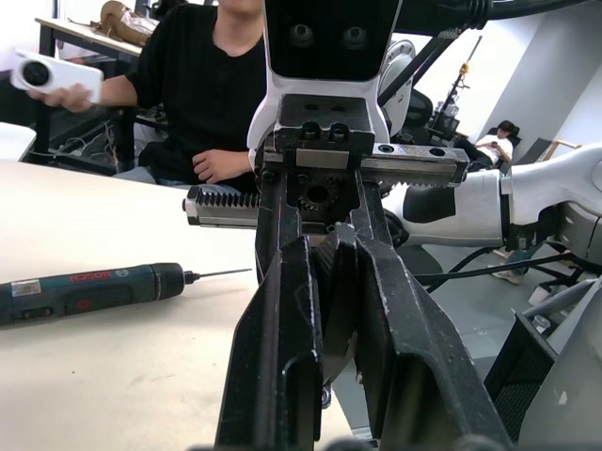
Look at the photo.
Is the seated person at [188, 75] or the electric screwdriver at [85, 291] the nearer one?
the electric screwdriver

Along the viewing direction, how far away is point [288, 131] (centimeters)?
roughly 13.0cm

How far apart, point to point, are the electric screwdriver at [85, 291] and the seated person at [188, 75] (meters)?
roughly 0.753m

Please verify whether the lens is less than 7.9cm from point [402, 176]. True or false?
false

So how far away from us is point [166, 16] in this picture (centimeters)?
roughly 94.1cm

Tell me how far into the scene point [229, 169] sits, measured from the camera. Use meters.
roughly 0.892m

